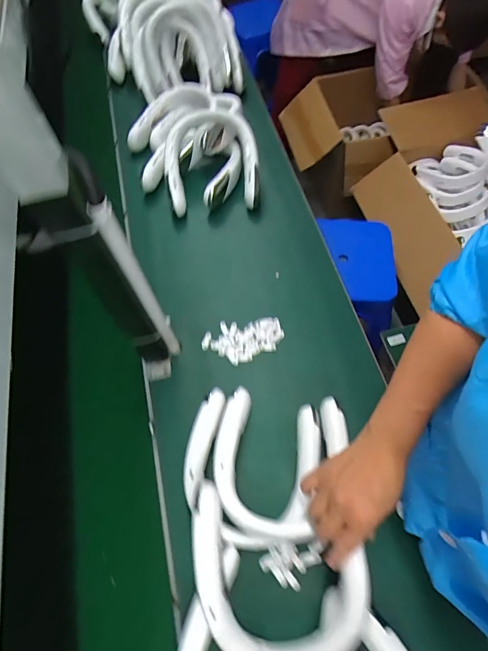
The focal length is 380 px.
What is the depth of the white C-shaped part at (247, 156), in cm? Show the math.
Endpoints: (182, 116), (182, 217)
Actual size ~ 21.0 cm
Size in the image = 217 - 116 = 101 px
Depth = focal length * actual size / size in the image = 380 * 21.0 / 101 = 79.0 cm
